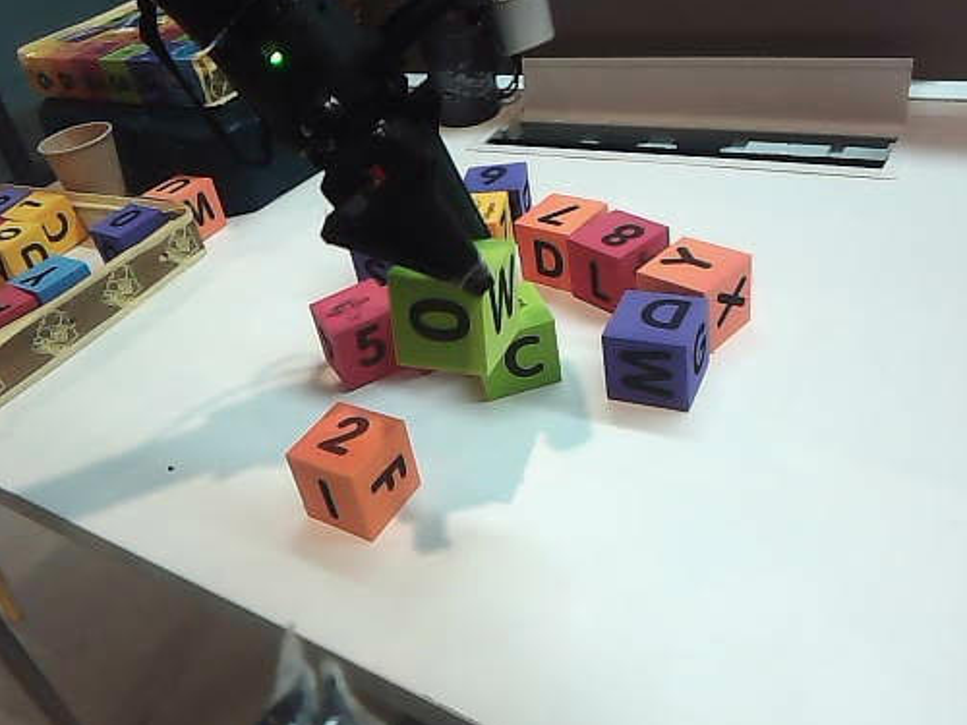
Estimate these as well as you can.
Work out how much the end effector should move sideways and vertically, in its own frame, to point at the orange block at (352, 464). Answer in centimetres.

left: 2.1 and down: 22.2

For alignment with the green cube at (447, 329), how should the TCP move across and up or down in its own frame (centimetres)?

right: 2.7 and down: 13.2

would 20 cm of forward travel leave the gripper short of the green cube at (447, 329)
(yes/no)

yes

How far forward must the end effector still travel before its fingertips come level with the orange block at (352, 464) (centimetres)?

31.1

